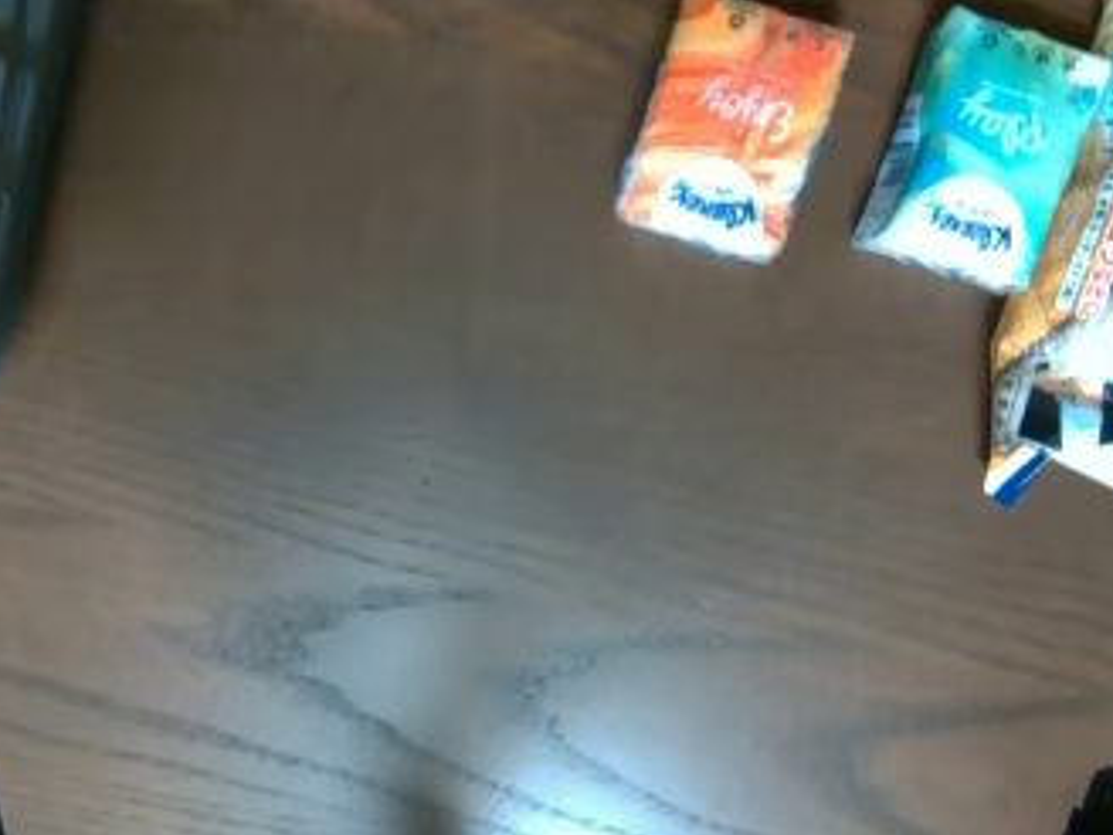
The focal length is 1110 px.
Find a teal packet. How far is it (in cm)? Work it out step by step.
Pixel: (1009, 89)
Edges: (937, 270), (1028, 32)
Size in the image = √((1028 - 937)² + (270 - 32)²) = 255 px
Real size ≈ 7.4 cm
Depth = focal length · real size / size in the image = 1110 · 7.4 / 255 = 32.2 cm
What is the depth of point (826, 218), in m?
0.365
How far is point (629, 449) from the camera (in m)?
0.378
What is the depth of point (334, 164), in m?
0.371
